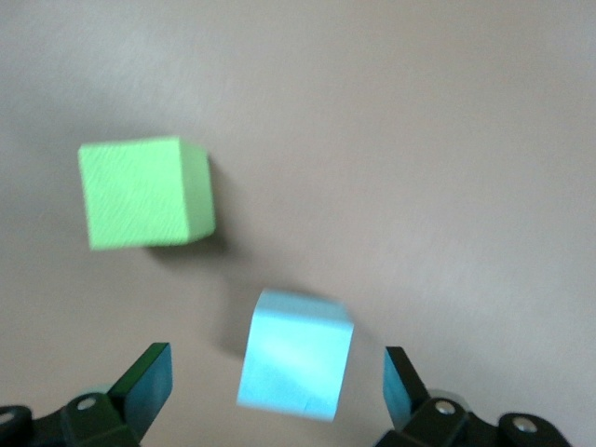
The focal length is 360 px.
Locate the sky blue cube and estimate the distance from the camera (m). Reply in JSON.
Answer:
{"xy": [295, 354], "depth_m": 0.216}

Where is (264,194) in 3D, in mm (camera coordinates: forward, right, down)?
(270, -27, -25)

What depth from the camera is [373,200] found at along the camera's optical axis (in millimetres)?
271

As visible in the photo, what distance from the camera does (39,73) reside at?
0.262m

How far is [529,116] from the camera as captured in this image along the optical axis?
271 millimetres

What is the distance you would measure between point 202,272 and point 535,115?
0.279 metres

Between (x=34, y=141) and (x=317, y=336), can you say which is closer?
(x=317, y=336)

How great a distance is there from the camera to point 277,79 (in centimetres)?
26.6

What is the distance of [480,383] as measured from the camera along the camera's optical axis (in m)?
0.280

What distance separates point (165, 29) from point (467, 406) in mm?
367

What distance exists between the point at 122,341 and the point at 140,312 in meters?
0.026

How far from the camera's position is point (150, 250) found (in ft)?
0.886

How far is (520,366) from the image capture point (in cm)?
28.0

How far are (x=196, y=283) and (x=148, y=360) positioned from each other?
5.60 inches

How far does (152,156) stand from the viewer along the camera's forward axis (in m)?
0.209

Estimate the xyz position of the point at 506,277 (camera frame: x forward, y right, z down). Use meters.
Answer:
(0.276, 0.158, 0.038)

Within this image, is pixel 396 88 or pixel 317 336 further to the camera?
pixel 396 88

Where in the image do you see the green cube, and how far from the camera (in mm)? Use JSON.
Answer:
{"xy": [144, 193], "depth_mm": 210}
